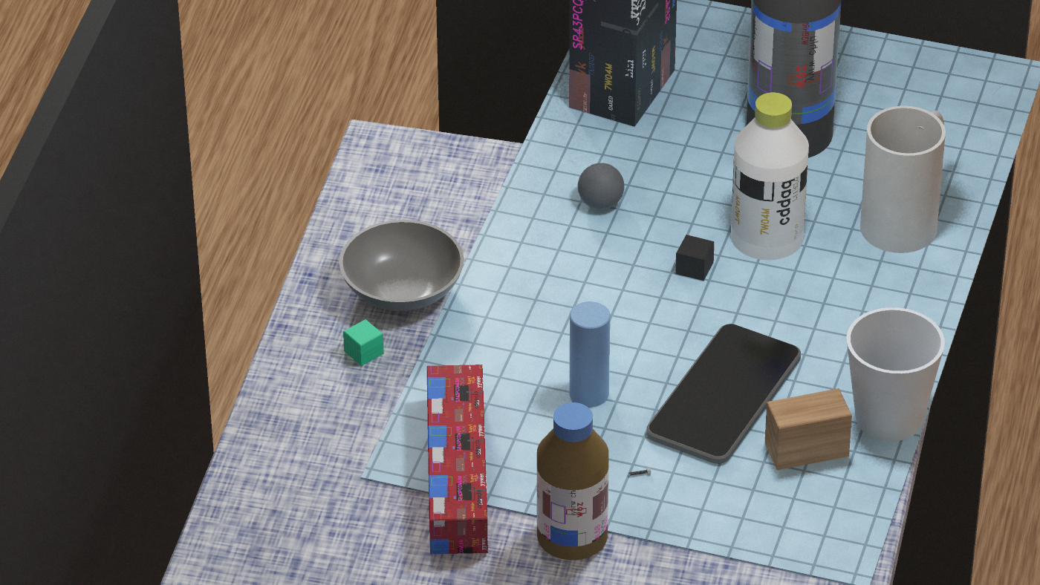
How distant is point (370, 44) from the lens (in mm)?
4958

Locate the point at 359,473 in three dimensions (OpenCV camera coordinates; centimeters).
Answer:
(-12.7, 14.4, 309.7)

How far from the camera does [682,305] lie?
3241mm

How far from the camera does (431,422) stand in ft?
10.110

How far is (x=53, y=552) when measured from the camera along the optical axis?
3265 mm

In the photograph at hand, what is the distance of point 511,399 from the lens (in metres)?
3.157

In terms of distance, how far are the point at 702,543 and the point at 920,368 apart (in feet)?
0.721

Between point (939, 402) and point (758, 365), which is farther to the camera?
point (939, 402)

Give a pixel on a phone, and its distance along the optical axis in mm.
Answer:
(723, 393), 3149 mm

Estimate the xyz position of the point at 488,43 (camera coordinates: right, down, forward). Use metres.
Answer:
(-0.031, -0.242, 3.794)

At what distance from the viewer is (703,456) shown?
310.0 centimetres

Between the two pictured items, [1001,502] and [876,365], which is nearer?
[876,365]

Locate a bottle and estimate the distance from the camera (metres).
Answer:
(769, 182), 3.226 metres

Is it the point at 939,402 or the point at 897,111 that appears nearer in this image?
the point at 897,111

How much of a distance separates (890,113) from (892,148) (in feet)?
0.126

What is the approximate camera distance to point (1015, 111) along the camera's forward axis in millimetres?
3428

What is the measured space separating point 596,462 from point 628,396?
200 mm

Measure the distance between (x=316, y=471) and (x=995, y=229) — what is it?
965 millimetres

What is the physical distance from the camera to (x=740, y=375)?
3.165 metres
